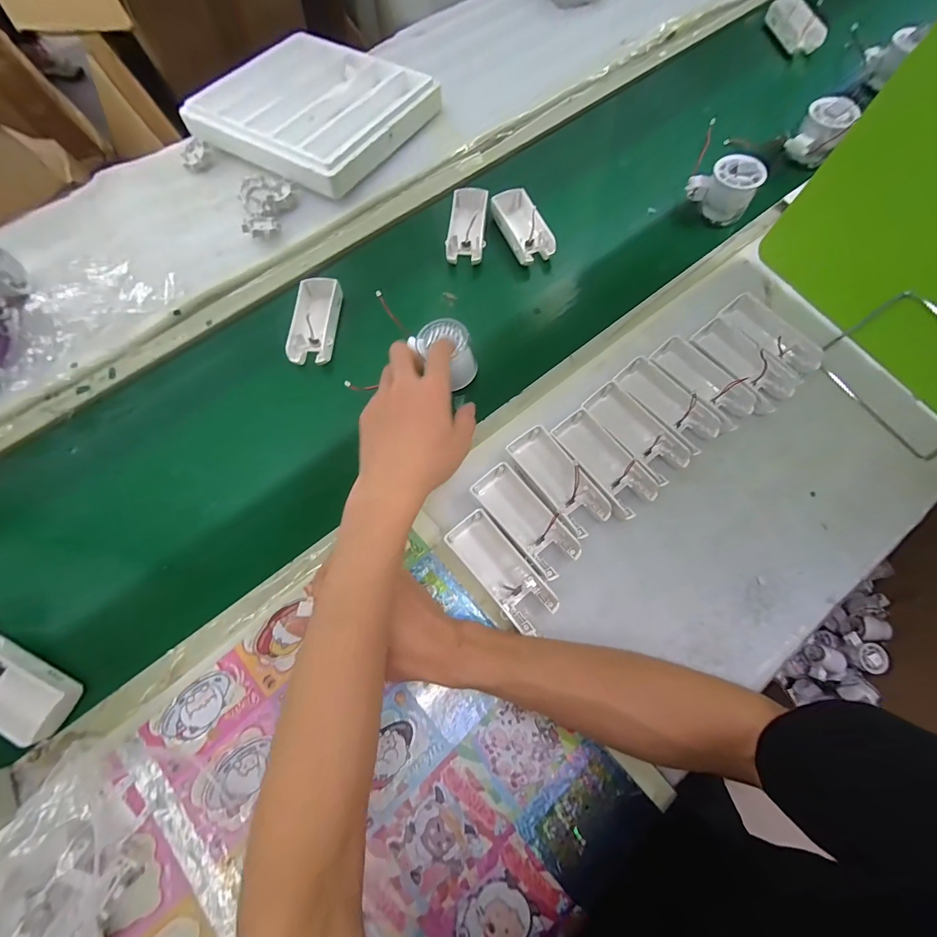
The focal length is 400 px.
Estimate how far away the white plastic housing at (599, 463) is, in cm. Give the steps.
Opposite edges: (561, 422), (634, 515)
Actual size ≈ 11.5 cm
Size in pixels = √((634 − 561)² + (515 − 422)²) = 118 px
Depth = focal length × actual size / size in pixels = 400 × 11.5 / 118 = 39.0 cm
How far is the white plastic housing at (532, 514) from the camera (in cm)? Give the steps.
Opposite edges: (493, 467), (575, 559)
Actual size ≈ 11.4 cm
Size in pixels = √((575 − 493)² + (559 − 467)²) = 123 px
Depth = focal length × actual size / size in pixels = 400 × 11.4 / 123 = 37.1 cm
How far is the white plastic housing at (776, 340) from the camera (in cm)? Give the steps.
Opposite edges: (730, 303), (820, 367)
Actual size ≈ 11.8 cm
Size in pixels = √((820 − 730)² + (367 − 303)²) = 110 px
Depth = focal length × actual size / size in pixels = 400 × 11.8 / 110 = 42.9 cm
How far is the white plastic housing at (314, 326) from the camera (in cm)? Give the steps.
Opposite edges: (319, 277), (302, 365)
Actual size ≈ 10.7 cm
Size in pixels = √((319 − 302)² + (365 − 277)²) = 90 px
Depth = focal length × actual size / size in pixels = 400 × 10.7 / 90 = 47.6 cm
